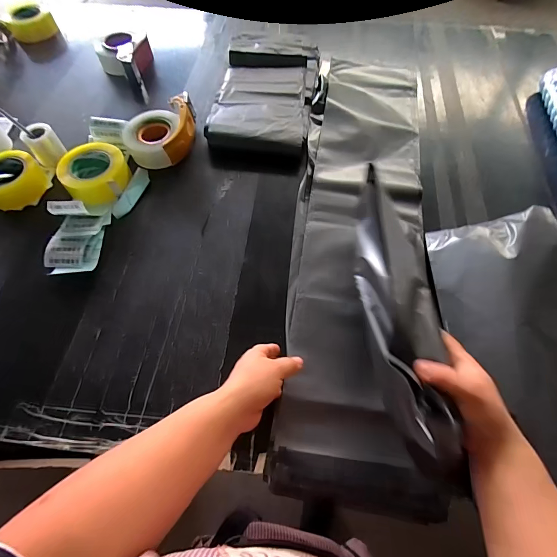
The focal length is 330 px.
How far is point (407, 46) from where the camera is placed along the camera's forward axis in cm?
95.1

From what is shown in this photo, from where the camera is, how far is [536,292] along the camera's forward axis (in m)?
0.480

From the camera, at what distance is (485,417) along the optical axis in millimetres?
337

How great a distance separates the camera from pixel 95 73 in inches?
34.60

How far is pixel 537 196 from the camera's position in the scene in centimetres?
69.7

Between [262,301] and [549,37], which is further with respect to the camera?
[549,37]

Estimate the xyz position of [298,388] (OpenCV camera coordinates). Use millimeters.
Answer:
(28, 157, 479)

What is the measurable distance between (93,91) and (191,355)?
799mm

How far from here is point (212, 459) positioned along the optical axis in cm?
33.5

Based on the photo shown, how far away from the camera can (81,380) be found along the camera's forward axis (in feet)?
1.621

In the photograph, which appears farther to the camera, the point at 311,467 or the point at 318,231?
the point at 318,231

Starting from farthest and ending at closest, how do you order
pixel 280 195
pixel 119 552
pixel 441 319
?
pixel 280 195
pixel 441 319
pixel 119 552

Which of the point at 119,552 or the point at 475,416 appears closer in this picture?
the point at 119,552

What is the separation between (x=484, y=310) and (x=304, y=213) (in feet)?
1.130

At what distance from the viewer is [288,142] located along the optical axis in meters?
0.709

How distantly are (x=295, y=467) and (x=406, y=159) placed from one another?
0.630m

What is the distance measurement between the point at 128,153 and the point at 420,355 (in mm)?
678

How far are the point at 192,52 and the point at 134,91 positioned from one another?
0.218 metres

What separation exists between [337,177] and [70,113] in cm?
67.9

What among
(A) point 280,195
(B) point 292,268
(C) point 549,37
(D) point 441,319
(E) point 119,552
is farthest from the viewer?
(C) point 549,37

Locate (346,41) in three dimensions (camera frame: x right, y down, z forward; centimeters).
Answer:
(19.3, -67.2, 94.7)

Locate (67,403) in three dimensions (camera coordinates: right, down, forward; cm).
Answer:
(-30.4, 18.0, 48.1)

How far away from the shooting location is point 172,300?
55.6 centimetres
